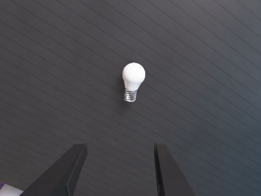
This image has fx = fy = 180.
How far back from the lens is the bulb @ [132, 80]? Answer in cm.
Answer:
21.9
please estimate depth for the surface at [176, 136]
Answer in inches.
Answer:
11.1
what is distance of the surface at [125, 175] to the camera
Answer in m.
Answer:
0.320
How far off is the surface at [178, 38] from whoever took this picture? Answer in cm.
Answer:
22.3
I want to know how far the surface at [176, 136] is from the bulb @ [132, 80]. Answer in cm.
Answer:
12.5
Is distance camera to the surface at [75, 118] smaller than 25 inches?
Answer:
yes
